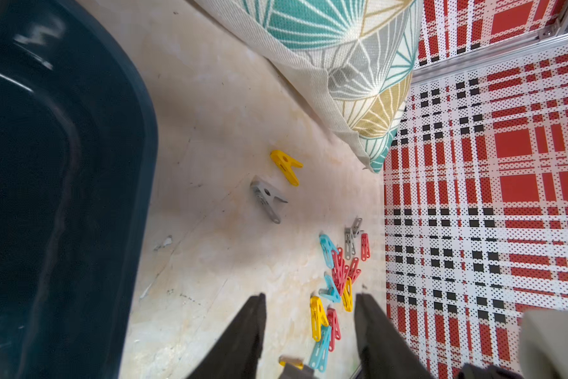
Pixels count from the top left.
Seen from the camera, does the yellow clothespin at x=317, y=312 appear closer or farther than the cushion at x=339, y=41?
farther

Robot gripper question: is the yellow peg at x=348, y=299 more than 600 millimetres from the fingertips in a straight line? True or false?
false

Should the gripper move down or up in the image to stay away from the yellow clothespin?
up

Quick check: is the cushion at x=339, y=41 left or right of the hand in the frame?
right

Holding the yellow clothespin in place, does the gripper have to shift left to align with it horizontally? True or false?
false

